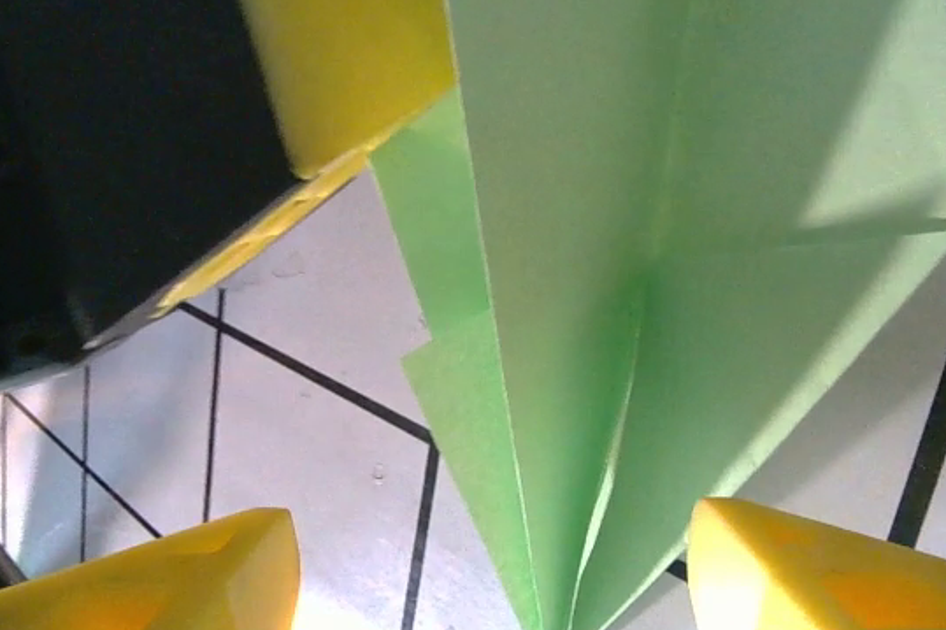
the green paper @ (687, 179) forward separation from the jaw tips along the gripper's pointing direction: 5.2 centimeters
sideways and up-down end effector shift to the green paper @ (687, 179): right 3.6 centimeters, up 3.4 centimeters
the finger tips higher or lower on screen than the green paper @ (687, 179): lower
